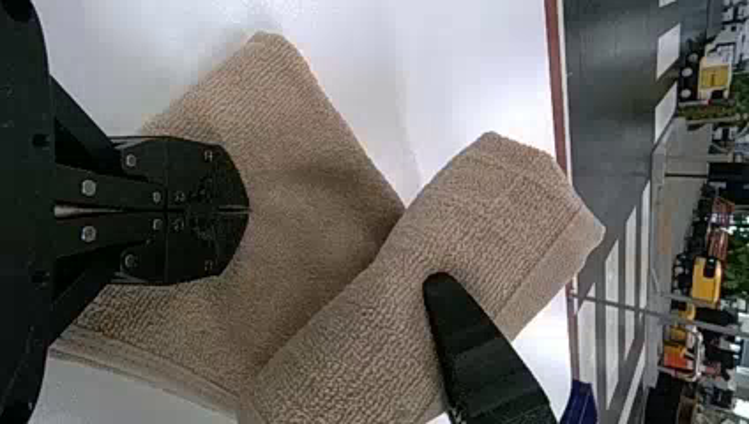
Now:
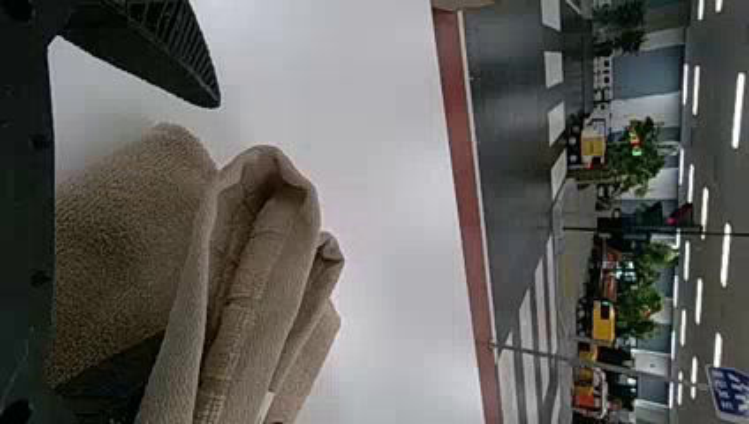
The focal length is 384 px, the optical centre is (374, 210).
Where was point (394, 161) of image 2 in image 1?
[483, 55]
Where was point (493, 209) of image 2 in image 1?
[582, 151]
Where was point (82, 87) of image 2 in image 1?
out of view
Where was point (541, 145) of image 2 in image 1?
[645, 79]
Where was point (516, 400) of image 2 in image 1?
[595, 353]
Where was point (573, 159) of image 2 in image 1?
[685, 95]
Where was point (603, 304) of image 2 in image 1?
[708, 262]
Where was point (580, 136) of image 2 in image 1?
[698, 66]
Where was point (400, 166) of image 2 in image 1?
[489, 63]
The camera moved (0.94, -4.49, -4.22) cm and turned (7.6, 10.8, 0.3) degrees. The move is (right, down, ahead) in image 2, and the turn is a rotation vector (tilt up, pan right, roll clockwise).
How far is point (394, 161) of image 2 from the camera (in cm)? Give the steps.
Match in image 1: (483, 55)
Lens distortion: small
Corrected for the turn = (483, 55) rotated by (-7.6, -10.8, -0.3) degrees = (404, 115)
Parallax in y = 115 - 161 = -46 px
Pixels from centre = 115 - 210 = -95 px
Depth = (focal length * move down - pixels from centre * move ahead) / parallax = (384 * (-4.49) - (-95) * (-4.22)) / (-46) = (-1724.16 - 400.9) / (-46) = -2125.06 / (-46) = 46.2 cm
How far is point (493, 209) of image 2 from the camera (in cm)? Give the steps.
Match in image 1: (582, 151)
Lens distortion: small
Corrected for the turn = (582, 151) rotated by (-7.6, -10.8, -0.3) degrees = (494, 204)
Parallax in y = 204 - 209 = -5 px, too small to triangulate
Depth ≈ 375.9 cm
